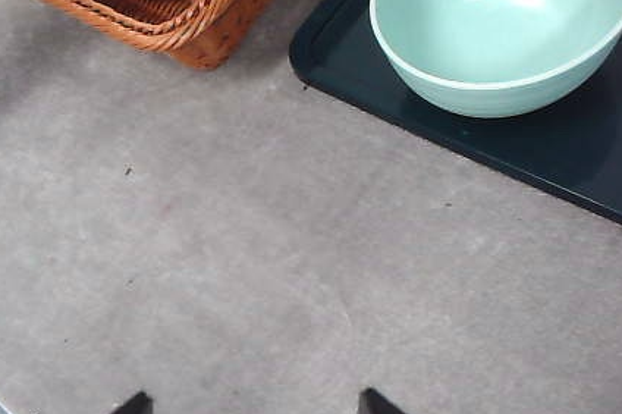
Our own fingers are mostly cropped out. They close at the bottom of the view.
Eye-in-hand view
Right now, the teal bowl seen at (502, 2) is 33.1 centimetres from the gripper tips.
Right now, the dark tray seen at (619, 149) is 27.5 centimetres from the gripper tips.
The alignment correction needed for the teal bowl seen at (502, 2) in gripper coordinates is 13.9 centimetres right and 6.9 centimetres up.
